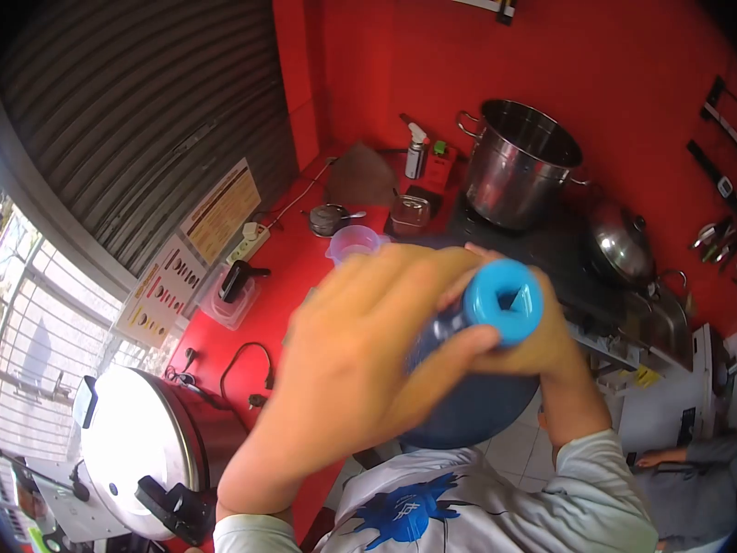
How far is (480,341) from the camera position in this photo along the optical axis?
0.129 metres

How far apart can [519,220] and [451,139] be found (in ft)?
1.449

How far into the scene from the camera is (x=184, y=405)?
16.20 inches

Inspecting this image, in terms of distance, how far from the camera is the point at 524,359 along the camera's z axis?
19.5 centimetres

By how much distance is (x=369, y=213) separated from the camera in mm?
1020

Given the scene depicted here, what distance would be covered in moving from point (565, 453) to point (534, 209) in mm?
674

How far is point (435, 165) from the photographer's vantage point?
100.7cm

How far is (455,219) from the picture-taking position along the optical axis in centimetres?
85.3

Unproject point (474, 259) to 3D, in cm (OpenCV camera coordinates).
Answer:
(5.6, -0.9, 14.3)

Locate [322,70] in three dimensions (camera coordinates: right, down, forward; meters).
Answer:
(-0.190, -0.849, 0.927)

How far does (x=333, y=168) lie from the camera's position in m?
1.130

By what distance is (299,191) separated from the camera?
1.070m

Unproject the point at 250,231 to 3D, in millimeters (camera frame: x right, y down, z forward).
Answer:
(-398, -156, 893)

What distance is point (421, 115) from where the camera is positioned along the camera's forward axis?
3.103 feet
